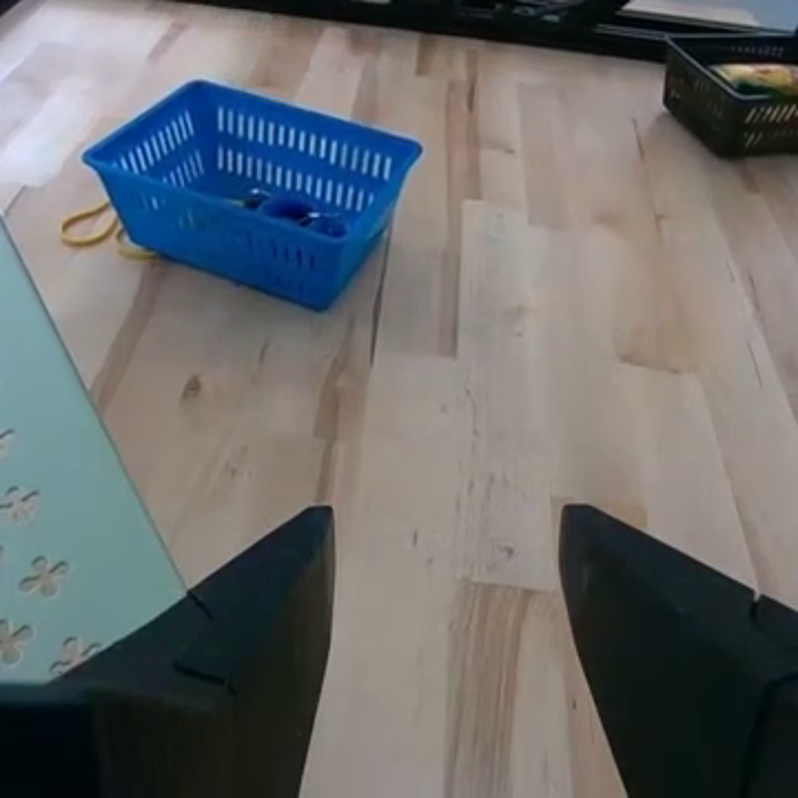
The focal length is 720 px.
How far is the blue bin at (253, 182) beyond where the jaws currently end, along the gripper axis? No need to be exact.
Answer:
about 37 cm
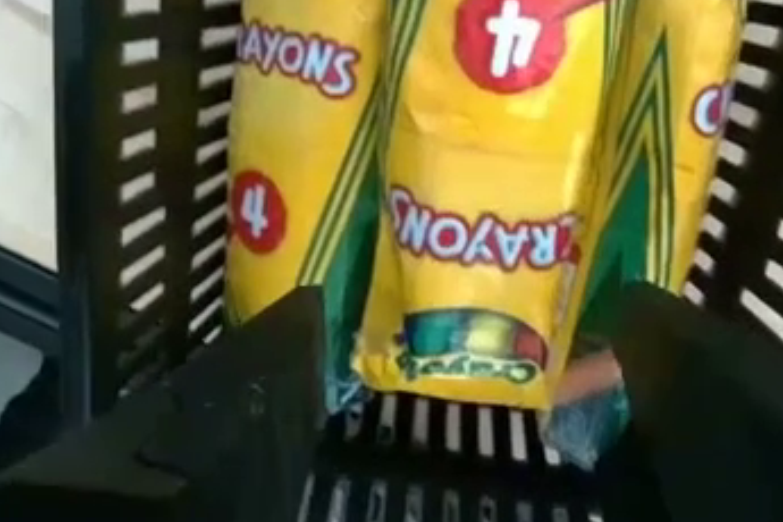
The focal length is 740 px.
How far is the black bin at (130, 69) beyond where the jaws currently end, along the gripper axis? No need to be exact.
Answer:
about 2 cm
